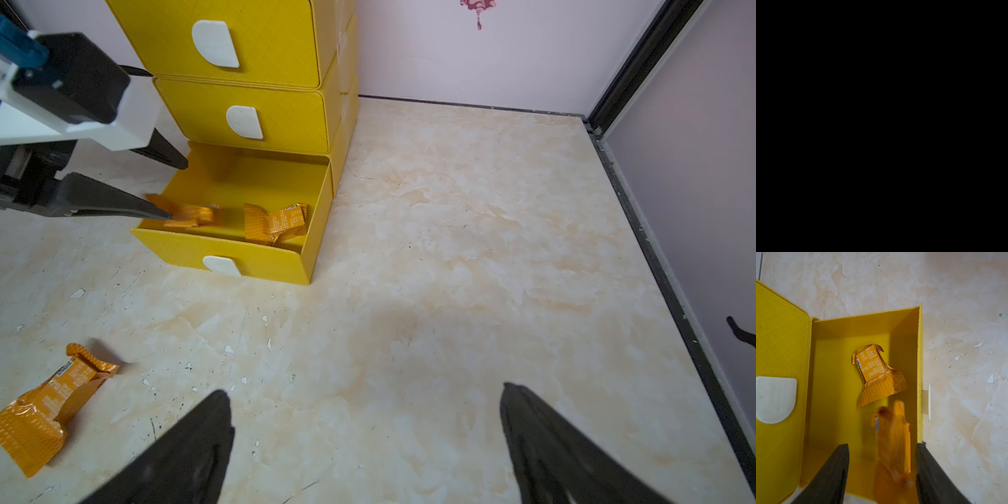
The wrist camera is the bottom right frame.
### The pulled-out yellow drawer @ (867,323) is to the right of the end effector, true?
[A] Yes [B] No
B

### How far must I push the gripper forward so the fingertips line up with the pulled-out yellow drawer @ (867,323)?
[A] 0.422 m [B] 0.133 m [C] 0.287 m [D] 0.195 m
B

